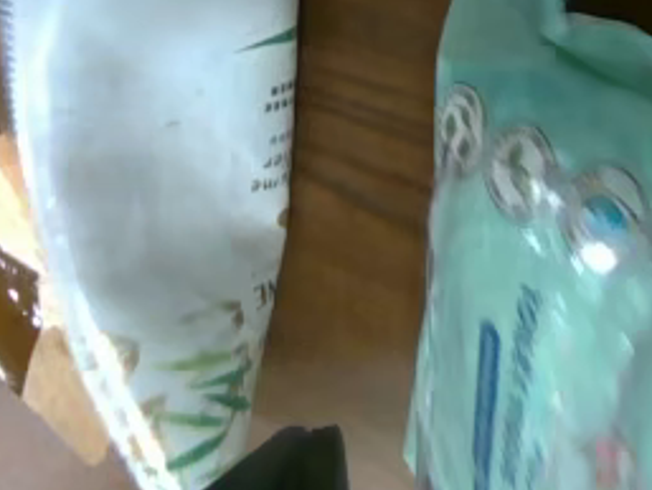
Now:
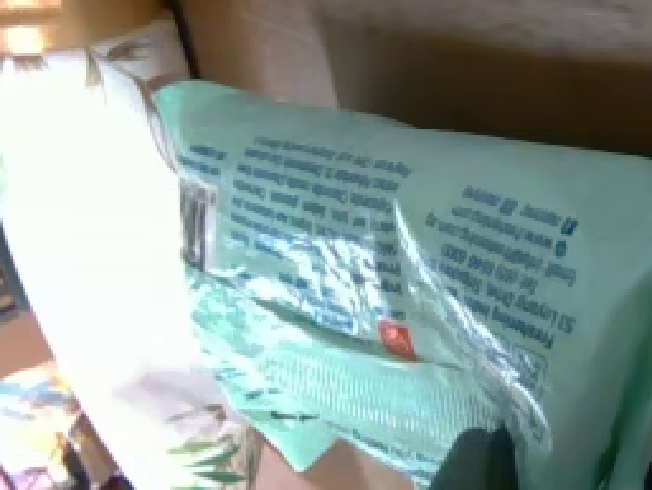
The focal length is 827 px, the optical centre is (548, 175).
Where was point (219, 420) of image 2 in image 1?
[236, 323]
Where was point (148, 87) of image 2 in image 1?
out of view
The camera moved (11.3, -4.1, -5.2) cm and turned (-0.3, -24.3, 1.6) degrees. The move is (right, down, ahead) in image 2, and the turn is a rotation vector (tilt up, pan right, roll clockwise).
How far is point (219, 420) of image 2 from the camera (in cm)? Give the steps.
In image 1: (236, 323)
Lens distortion: small
With the camera's turn undone = (236, 323) rotated by (0.3, 24.3, -1.6) degrees = (604, 313)
Disparity in x = 604 - 219 = 385 px
Pixels from centre = 604 - 548 = 56 px
Depth = (focal length * move right - pixels from centre * move ahead) / disparity = (827 * 11.3 - 56 * (-5.2)) / 385 = (9345.1 - (-291.2)) / 385 = 9636.3 / 385 = 25.0 cm
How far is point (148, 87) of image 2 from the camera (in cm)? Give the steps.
In image 1: out of view, so can't triangulate
Depth ≈ 20.0 cm
